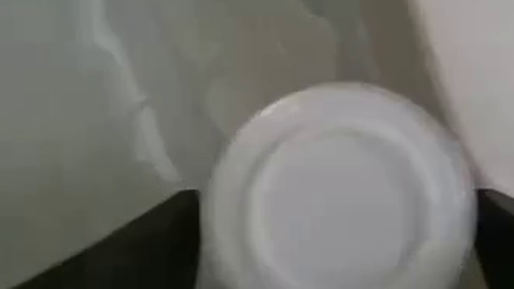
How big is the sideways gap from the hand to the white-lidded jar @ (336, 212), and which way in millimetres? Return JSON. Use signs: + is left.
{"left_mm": 2}
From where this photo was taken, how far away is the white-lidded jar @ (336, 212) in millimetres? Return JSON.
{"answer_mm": 92}
